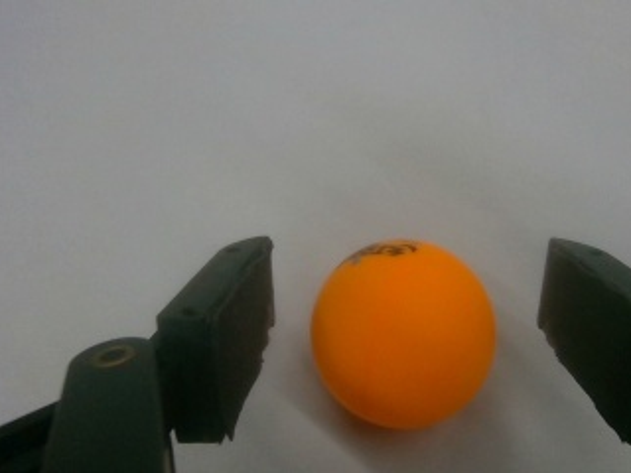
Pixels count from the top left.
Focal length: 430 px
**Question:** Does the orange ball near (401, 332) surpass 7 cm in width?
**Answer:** no

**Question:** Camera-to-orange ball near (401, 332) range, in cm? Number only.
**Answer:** 8.4

